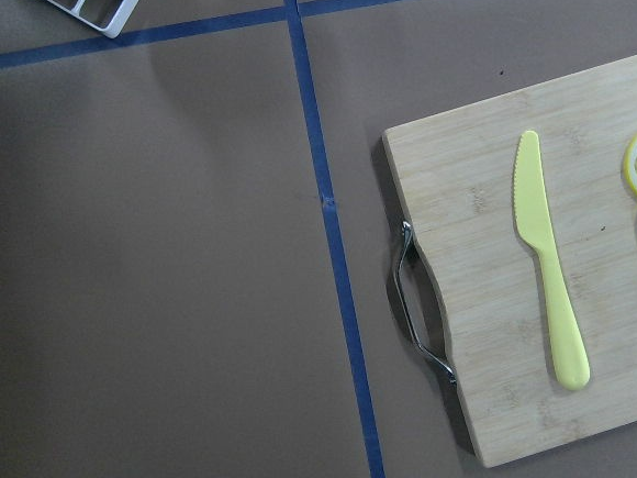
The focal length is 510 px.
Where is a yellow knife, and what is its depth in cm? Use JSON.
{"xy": [550, 258], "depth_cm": 34.4}
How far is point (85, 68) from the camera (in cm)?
34.9
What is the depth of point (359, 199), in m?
0.355
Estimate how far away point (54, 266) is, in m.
0.344
